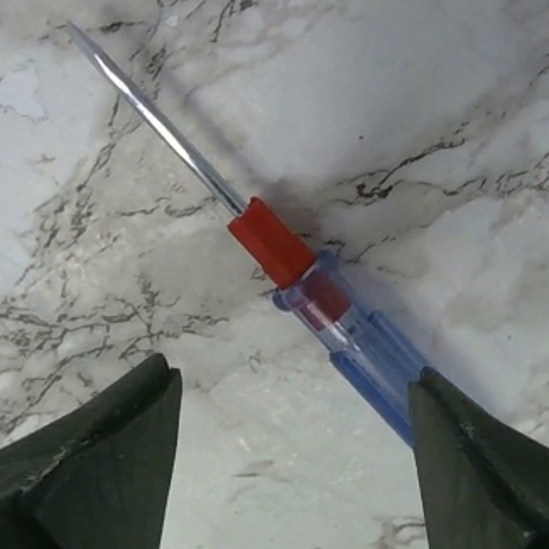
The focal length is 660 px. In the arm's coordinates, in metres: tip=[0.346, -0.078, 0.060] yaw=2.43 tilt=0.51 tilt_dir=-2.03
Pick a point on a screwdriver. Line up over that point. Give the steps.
Screwdriver: at (370, 350)
Going straight down, the gripper lands at: (312, 325)
Gap right in the image ≈ 0.015 m
Gap up in the image ≈ -0.010 m
Image right, in the arm's axes = (cos(yaw), sin(yaw)) = (cos(2.43), sin(2.43)) = (-0.757, 0.653)
Image up, in the arm's axes = (-sin(yaw), cos(yaw)) = (-0.653, -0.757)
Move = gap right × image right + gap up × image up = 0.015 × (-0.757, 0.653) + (-0.010) × (-0.653, -0.757) = (-0.005, 0.017) m
Goal = tip + move = (0.346, -0.078) + (-0.005, 0.017) = (0.341, -0.061) m
Distance to move = √((-0.005)² + 0.017²) = 0.018 m
Lined up before moving (within 0.02 m)? 0.018 < 0.02, so yes
